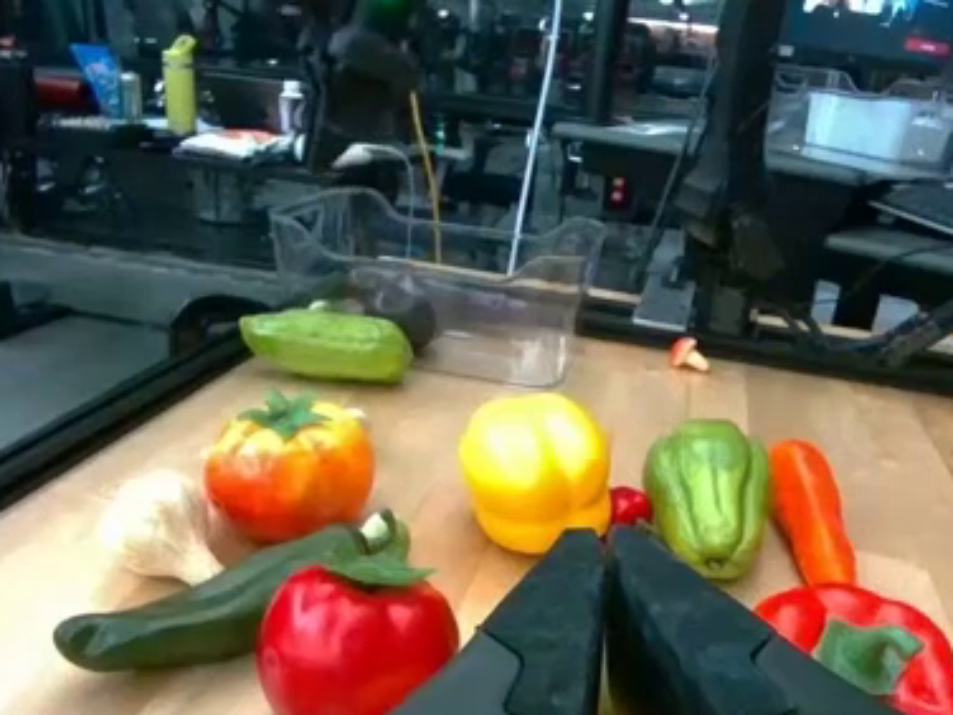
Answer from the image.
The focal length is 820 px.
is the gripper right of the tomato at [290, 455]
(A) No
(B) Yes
(B) Yes
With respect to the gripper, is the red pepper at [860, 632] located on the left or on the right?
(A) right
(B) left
(A) right
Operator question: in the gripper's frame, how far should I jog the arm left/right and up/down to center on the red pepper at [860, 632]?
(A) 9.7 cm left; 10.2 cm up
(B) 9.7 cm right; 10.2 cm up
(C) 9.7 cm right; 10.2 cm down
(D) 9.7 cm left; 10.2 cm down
(C) 9.7 cm right; 10.2 cm down
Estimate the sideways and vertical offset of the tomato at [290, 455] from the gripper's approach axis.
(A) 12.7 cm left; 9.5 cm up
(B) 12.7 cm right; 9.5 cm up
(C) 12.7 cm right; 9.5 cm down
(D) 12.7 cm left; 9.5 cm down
(D) 12.7 cm left; 9.5 cm down
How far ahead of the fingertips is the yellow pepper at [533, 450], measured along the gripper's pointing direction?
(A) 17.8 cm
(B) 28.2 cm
(B) 28.2 cm
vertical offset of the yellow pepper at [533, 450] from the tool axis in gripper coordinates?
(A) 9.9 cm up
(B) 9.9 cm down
(B) 9.9 cm down
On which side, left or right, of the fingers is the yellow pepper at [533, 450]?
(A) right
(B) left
(B) left
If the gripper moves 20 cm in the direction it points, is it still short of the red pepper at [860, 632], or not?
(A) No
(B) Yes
(A) No
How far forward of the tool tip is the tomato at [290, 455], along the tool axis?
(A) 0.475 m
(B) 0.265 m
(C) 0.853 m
(B) 0.265 m
